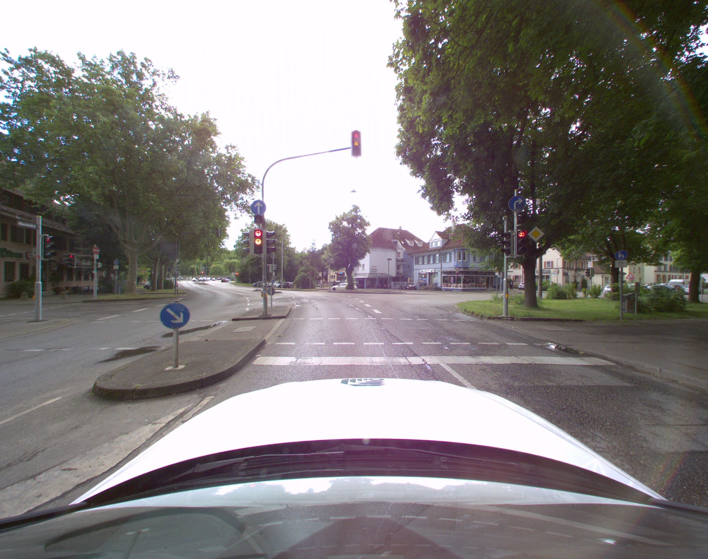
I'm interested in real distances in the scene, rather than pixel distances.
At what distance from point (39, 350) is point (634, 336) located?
1525 cm

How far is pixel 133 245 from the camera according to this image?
22.8 meters

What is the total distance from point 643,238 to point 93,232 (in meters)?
51.3

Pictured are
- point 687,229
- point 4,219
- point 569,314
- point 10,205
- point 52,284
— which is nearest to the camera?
point 569,314

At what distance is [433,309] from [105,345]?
512 inches

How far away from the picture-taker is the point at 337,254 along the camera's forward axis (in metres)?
38.7

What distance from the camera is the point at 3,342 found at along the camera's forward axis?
6.86m

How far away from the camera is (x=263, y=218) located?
10.7 meters

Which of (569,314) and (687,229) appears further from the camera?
(687,229)

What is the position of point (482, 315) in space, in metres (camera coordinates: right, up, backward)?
(5.08, -1.54, -10.93)

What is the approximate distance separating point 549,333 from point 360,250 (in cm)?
3227

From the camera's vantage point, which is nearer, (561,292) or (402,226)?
(561,292)

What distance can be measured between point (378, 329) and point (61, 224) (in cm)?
3949

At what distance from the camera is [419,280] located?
53.1 m

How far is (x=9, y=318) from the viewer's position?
38.6 feet

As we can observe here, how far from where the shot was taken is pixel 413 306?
51.2 ft

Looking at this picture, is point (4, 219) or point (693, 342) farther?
point (4, 219)

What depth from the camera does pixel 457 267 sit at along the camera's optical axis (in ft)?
135

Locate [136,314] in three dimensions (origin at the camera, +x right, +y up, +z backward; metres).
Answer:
(-10.60, -1.74, -12.63)

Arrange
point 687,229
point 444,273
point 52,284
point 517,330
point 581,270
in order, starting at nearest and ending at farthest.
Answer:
point 517,330, point 687,229, point 52,284, point 444,273, point 581,270

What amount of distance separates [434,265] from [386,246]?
13197 mm

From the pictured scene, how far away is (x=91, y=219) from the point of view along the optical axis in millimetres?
26519

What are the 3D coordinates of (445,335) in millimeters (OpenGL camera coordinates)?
(2396, -1561, -7292)
